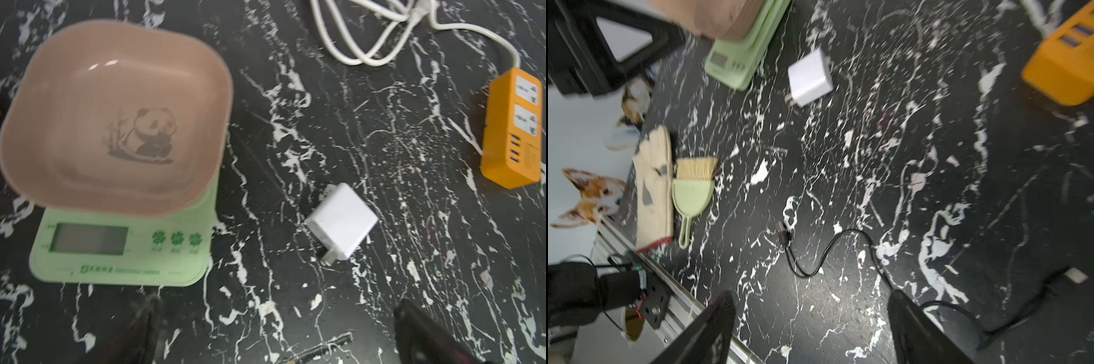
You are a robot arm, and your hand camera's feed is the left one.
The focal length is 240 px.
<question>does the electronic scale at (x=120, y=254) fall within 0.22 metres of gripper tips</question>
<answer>Yes</answer>
